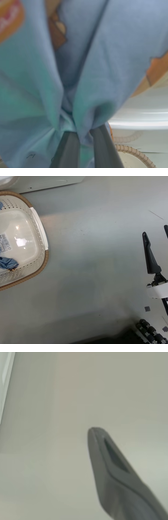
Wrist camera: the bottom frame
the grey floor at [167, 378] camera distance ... 643 mm
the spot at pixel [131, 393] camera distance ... 591 mm
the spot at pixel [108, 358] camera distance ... 648 mm
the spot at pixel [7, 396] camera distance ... 513 mm
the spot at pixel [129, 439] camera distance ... 516 mm
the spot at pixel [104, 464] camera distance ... 101 mm
